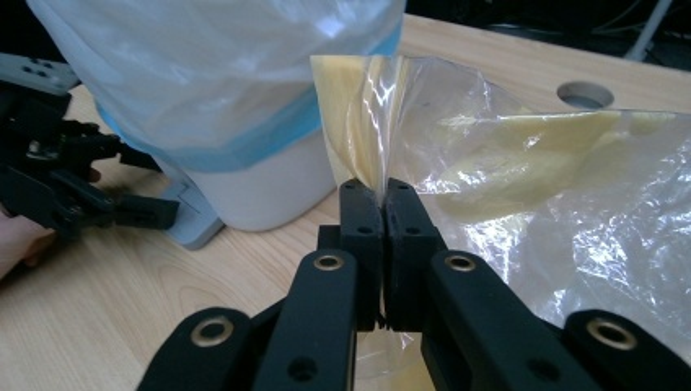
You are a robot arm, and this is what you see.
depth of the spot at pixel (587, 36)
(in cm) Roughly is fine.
145 cm
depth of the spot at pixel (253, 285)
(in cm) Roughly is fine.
25 cm
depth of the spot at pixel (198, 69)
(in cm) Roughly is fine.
16 cm
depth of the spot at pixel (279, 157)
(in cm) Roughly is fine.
23 cm
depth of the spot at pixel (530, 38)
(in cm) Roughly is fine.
163 cm
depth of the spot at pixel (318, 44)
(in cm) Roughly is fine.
18 cm
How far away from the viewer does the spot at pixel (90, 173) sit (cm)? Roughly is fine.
31 cm
